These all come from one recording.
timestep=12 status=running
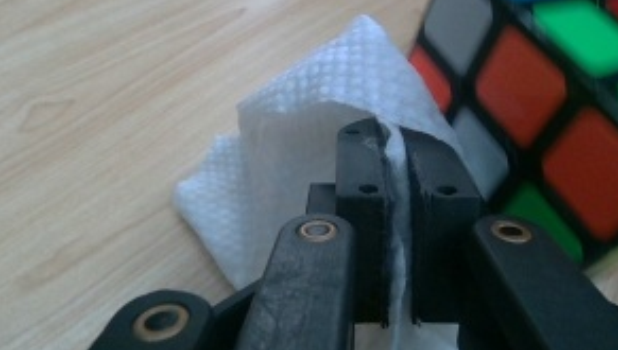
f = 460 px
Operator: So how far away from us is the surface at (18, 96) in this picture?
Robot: ~18.7 centimeters
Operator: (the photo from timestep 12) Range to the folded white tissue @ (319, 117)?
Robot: ~9.8 centimeters
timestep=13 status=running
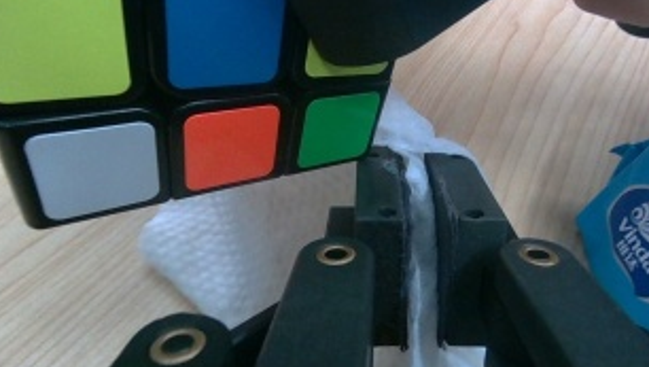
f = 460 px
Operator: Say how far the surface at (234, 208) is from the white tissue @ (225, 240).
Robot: ~1.2 centimeters
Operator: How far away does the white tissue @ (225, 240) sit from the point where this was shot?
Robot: ~15.3 centimeters
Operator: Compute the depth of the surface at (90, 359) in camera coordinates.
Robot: ~13.3 centimeters
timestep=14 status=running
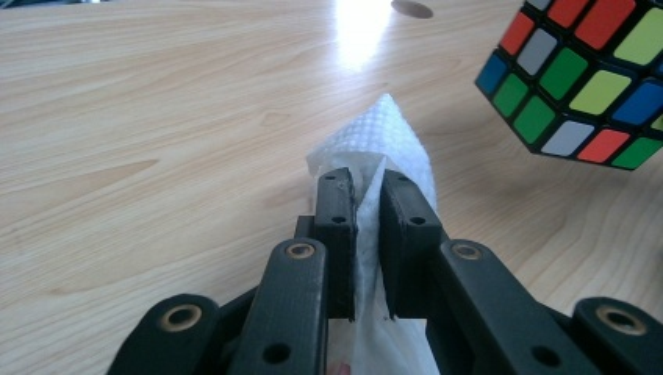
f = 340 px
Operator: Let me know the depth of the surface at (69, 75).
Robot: ~21.2 centimeters
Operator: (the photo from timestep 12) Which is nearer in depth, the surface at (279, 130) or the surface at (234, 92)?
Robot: The surface at (279, 130)
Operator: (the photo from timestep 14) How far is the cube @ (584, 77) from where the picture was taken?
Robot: ~11.2 centimeters
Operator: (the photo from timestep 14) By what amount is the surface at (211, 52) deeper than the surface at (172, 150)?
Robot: ~7.1 centimeters
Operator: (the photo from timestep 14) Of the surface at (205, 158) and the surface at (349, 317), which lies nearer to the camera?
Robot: The surface at (349, 317)
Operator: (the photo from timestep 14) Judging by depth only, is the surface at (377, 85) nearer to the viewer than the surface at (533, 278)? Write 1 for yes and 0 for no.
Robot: 0
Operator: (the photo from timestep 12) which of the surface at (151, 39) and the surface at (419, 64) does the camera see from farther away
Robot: The surface at (151, 39)
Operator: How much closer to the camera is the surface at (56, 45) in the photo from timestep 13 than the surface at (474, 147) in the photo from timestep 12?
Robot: 4.1 centimeters
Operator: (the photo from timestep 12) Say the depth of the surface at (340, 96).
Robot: ~9.2 centimeters
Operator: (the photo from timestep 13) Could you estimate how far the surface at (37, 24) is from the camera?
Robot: ~4.4 centimeters
